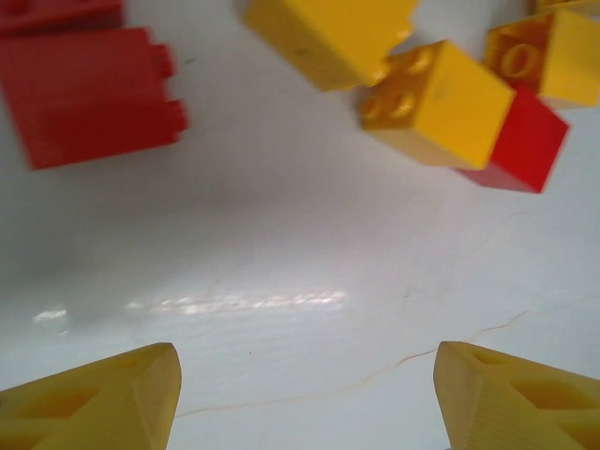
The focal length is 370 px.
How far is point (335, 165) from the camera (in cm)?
14.7
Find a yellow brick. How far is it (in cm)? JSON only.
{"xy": [338, 42], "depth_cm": 10.5}
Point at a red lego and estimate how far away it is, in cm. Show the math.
Pixel: (86, 93)
Edge pixels: (80, 33), (103, 156)
Size in pixels = sqrt((103 - 80)**2 + (156 - 33)**2) = 125 px
Physical size ~ 3.1 cm
Depth = focal length * physical size / size in pixels = 370 * 3.1 / 125 = 9.2 cm
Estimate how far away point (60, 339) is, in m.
0.120
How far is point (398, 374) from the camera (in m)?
0.187
